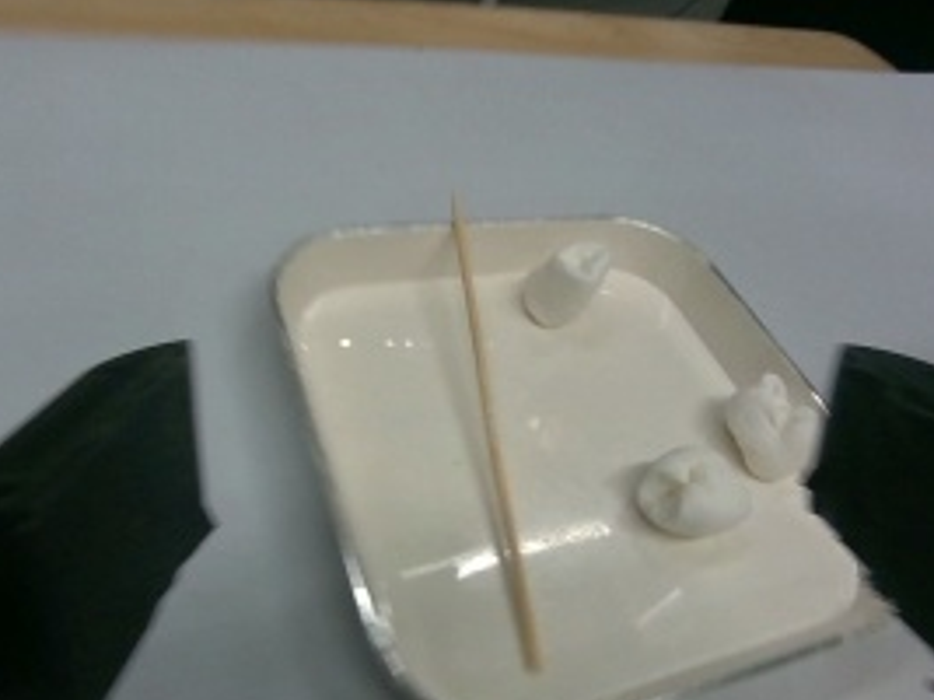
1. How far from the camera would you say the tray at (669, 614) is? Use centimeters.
18.6 cm
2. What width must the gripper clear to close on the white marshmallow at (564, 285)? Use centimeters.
2.0 cm
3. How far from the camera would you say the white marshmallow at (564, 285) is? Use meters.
0.235 m
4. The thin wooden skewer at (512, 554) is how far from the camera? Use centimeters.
18.5 cm
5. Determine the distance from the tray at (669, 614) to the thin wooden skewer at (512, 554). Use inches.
1.6 in
